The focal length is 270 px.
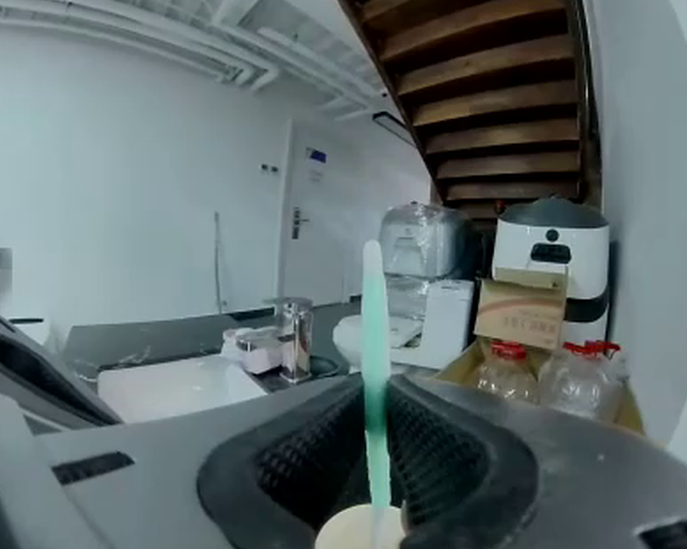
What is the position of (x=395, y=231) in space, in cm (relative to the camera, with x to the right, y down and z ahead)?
(32.1, -26.5, 160.5)

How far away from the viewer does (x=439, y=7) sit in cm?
106.0

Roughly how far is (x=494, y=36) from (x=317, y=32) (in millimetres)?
1542

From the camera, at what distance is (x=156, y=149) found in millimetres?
1915

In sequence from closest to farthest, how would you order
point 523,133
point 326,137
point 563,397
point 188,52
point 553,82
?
1. point 563,397
2. point 553,82
3. point 523,133
4. point 188,52
5. point 326,137

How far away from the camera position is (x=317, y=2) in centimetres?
127.2

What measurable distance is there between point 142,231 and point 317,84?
7.427 feet

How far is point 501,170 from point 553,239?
1.22m

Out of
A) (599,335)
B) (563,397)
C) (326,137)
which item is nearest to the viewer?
(563,397)

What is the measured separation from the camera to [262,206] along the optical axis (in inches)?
104.75

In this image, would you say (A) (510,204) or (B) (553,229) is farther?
(A) (510,204)

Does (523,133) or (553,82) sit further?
(523,133)

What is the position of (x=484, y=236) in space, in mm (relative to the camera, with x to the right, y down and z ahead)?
(1158, -297, 2002)

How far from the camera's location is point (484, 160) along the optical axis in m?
1.91

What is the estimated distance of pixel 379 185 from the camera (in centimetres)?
371.4

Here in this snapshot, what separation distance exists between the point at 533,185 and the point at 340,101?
2225mm

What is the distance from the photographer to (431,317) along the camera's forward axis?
3.475 ft

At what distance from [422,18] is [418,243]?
1451mm

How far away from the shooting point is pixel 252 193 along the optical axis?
2.56 m

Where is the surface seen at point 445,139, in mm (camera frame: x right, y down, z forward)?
(828, -1108, 1916)

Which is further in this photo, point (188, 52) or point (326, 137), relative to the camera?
point (326, 137)

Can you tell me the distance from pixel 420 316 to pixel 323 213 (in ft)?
6.68

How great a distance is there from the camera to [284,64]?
6.820 feet
